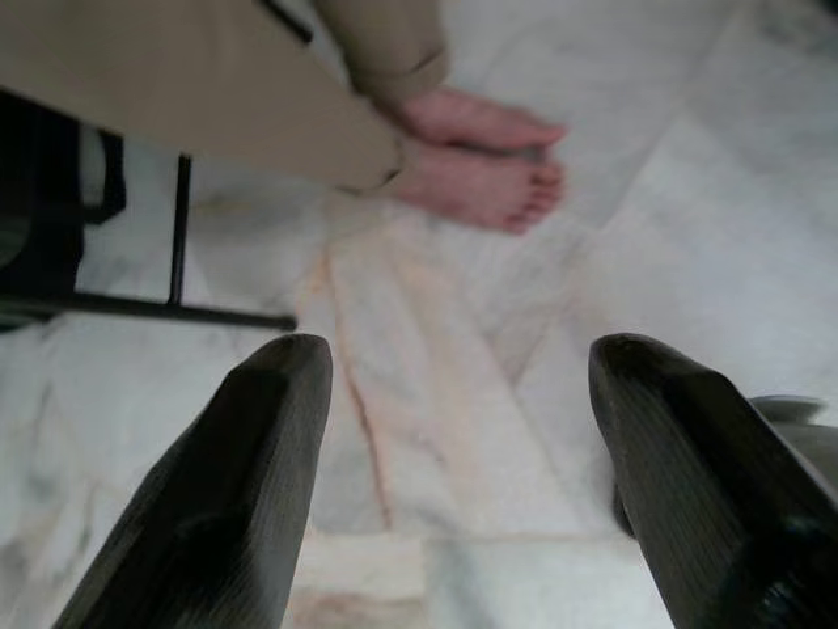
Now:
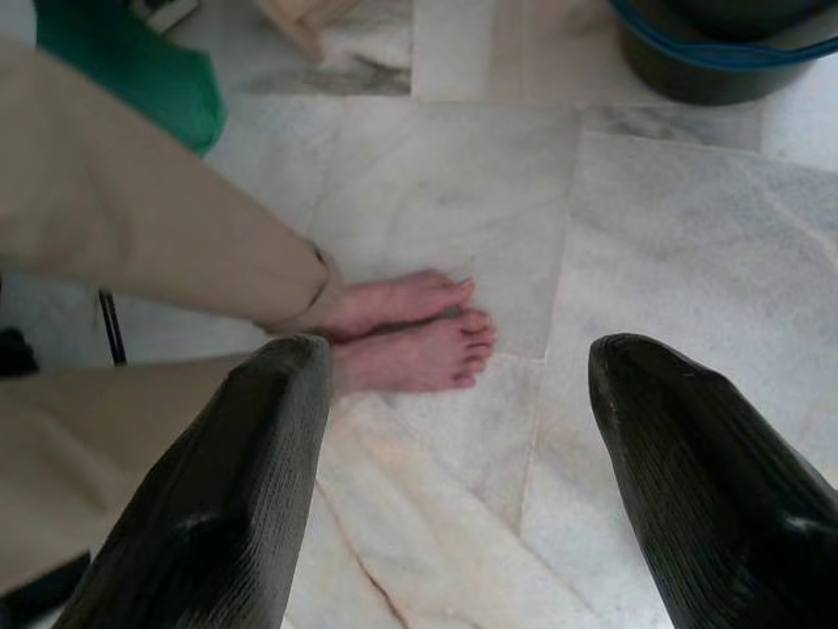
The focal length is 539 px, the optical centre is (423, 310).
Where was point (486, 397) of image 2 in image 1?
[531, 250]
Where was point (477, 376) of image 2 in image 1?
[530, 226]
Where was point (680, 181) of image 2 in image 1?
[810, 101]
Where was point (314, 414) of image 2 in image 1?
on the gripper
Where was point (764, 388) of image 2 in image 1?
[809, 324]
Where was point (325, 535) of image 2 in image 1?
[322, 333]
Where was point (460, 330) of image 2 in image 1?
[531, 175]
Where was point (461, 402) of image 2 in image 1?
[504, 248]
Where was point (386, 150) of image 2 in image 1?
out of view
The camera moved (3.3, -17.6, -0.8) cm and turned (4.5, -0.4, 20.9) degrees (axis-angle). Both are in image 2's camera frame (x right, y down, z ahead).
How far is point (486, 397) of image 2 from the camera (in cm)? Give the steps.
Same point in image 1: (531, 250)
Lens distortion: small
Corrected for the turn = (531, 250) rotated by (-4.5, 0.4, -20.9) degrees = (513, 257)
Parallax in y = 257 - 397 = -140 px
Pixels from centre = 257 - 310 = -53 px
Depth = (focal length · move down - pixels from centre · move ahead) / parallax = (539 · (-17.6) - (-53) · (-0.8)) / (-140) = (-9486.4 - 42.4) / (-140) = -9528.8 / (-140) = 68.1 cm
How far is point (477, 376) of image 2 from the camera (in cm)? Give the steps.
Same point in image 1: (530, 226)
Lens distortion: small
Corrected for the turn = (530, 226) rotated by (-4.5, 0.4, -20.9) degrees = (504, 235)
Parallax in y = 235 - 376 = -141 px
Pixels from centre = 235 - 310 = -75 px
Depth = (focal length · move down - pixels from centre · move ahead) / parallax = (539 · (-17.6) - (-75) · (-0.8)) / (-141) = (-9486.4 - 60) / (-141) = -9546.4 / (-141) = 67.7 cm
